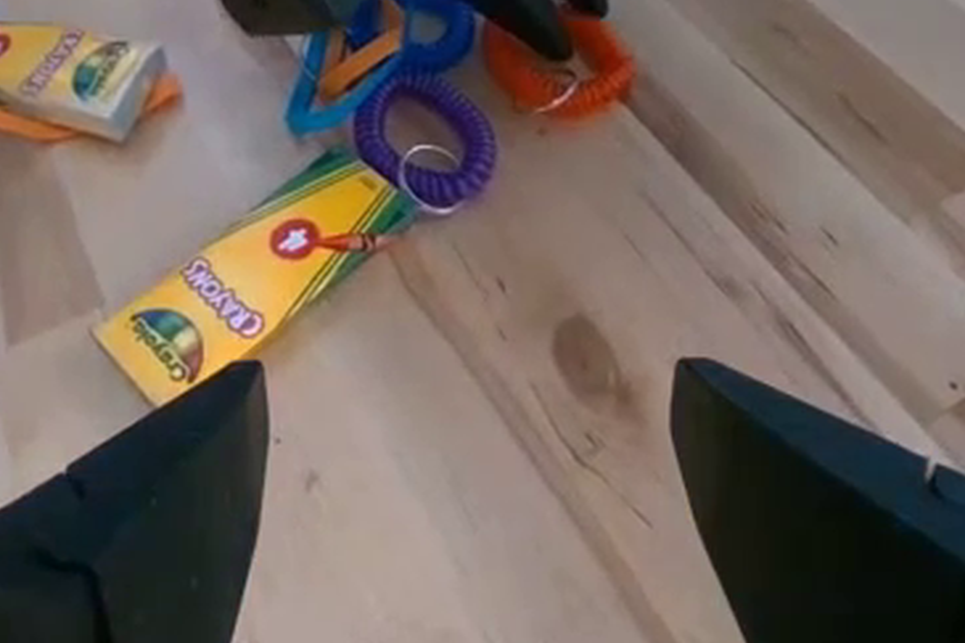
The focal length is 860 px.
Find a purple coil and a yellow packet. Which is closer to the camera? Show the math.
Purple coil: pixel (445, 189), depth ≈ 27.3 cm
Yellow packet: pixel (196, 324), depth ≈ 24.4 cm
Comparison: 24.4 < 27.3
Answer: yellow packet
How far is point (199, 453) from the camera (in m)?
0.08
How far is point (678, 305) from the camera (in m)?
0.25
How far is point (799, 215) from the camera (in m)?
0.27
